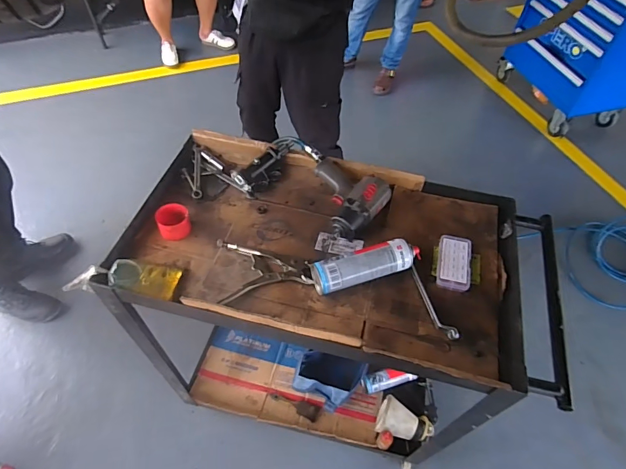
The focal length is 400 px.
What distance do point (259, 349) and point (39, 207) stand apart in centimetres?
137.8

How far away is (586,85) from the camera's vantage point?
2164 millimetres

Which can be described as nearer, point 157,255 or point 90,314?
point 157,255

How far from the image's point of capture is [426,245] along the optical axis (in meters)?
0.873

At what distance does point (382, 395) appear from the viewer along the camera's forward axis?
1.396m

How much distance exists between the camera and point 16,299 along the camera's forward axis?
63.59 inches

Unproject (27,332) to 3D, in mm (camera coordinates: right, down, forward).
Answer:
(-1138, 395, 1621)

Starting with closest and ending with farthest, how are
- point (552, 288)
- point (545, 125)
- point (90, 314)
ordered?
point (552, 288) < point (90, 314) < point (545, 125)

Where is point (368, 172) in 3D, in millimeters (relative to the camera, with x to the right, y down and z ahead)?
(131, -146, 955)

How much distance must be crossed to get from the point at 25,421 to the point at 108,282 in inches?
41.52

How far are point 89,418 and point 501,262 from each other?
144.8 centimetres

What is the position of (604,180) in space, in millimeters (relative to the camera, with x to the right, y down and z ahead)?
(1595, -296, 2185)

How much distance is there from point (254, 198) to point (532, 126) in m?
2.236

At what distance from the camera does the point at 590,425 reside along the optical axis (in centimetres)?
149.4

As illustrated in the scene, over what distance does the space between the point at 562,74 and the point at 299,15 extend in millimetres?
1840

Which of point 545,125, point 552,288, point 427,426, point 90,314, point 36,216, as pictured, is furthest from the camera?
point 545,125

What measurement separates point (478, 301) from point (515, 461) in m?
1.029

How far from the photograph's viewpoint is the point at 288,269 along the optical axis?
82.3cm

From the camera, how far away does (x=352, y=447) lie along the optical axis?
1.363 meters

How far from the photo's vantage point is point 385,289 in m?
0.804

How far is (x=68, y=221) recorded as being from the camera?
199.5 centimetres

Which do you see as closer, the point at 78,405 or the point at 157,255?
the point at 157,255

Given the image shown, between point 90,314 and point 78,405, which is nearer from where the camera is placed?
point 78,405
